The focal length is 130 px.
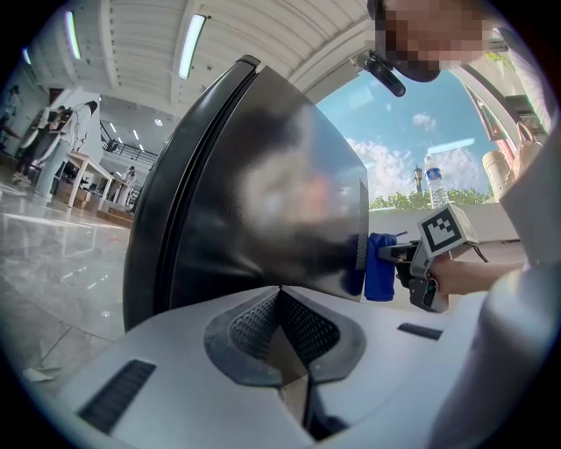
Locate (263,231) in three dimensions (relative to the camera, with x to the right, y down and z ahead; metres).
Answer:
(-0.016, 0.008, 0.126)

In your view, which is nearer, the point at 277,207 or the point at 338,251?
the point at 277,207

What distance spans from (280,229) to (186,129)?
0.13m

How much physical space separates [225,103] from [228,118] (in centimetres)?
2.2

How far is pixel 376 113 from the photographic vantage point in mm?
917

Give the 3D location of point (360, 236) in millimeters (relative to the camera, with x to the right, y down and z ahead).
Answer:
(173, 30, 257)

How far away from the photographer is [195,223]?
0.294 feet

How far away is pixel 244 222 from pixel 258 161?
0.06 metres

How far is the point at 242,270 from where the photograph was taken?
0.11 metres

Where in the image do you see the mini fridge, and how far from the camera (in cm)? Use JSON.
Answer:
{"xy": [255, 193], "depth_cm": 12.1}

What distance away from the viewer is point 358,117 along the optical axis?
3.503 ft

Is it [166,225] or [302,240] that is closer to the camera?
[166,225]

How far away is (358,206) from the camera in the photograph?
25.8 cm

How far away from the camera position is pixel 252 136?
4.74 inches

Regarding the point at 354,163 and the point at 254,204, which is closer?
the point at 254,204

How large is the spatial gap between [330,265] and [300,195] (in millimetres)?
115

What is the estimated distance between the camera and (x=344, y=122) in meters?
1.18

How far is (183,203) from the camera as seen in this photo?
0.09 metres
